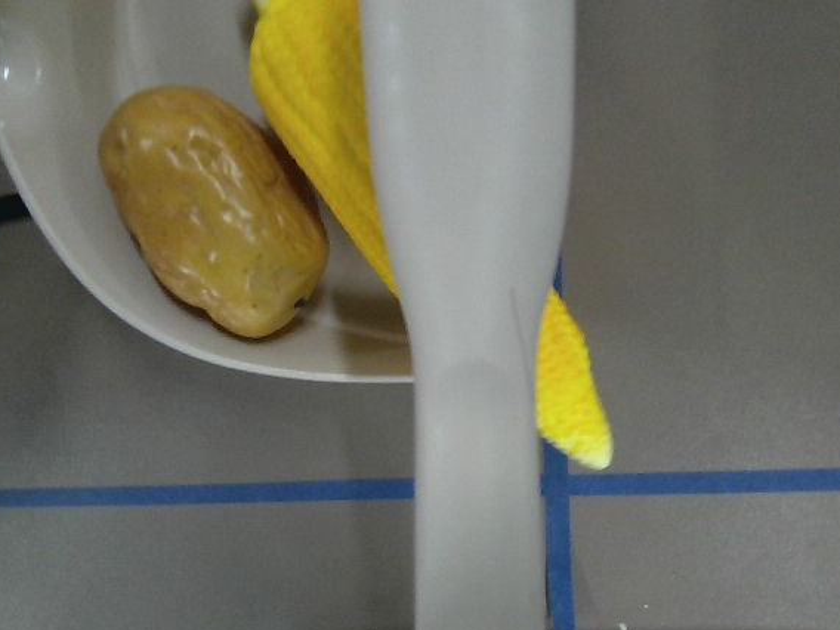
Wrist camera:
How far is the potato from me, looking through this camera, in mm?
223 mm
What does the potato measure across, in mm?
58 mm
